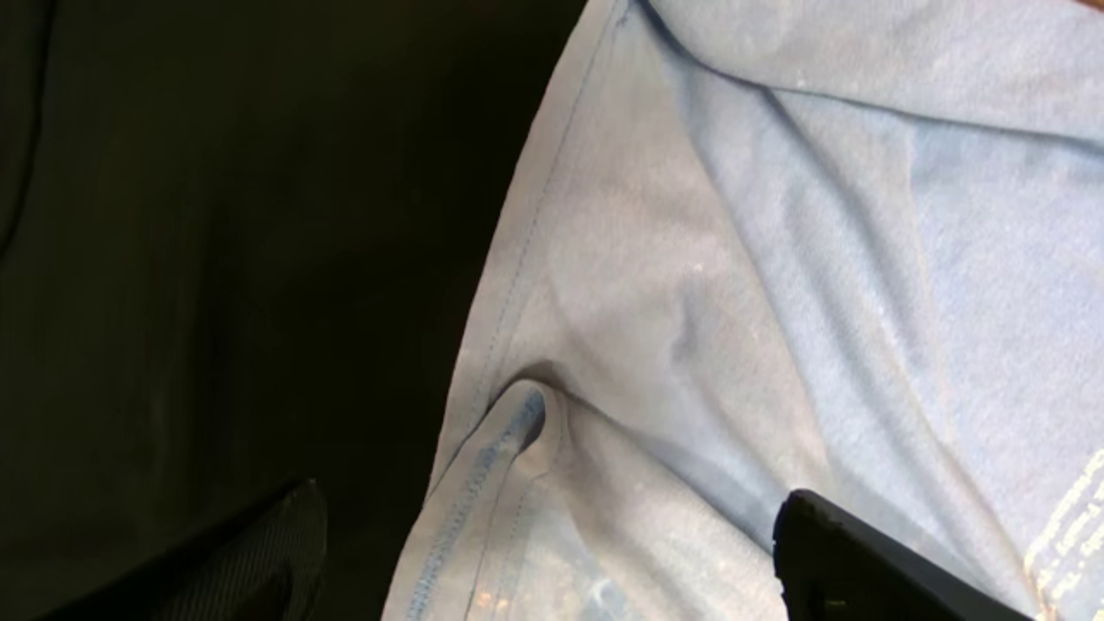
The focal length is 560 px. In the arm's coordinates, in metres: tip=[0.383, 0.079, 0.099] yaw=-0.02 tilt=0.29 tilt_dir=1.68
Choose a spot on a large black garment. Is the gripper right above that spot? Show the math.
Large black garment: at (259, 147)
Spot straight below the gripper: (561, 369)
Gap right in the picture ~ -0.093 m
Gap up in the picture ~ 0.069 m
Picture right, in the arm's axes = (cos(yaw), sin(yaw)) = (cos(-0.02), sin(-0.02)) = (1.000, -0.020)
Picture up, in the arm's axes = (-sin(yaw), cos(yaw)) = (0.020, 1.000)
Move = gap right * picture right + gap up * picture up = -0.093 * (1.000, -0.020) + 0.069 * (0.020, 1.000) = (-0.092, 0.071) m
Goal = tip + move = (0.383, 0.079) + (-0.092, 0.071) = (0.291, 0.150) m
Distance to move = sqrt((-0.092)**2 + 0.071**2) = 0.116 m
Lined up (within 0.02 m)? 0.116 >= 0.02, so no
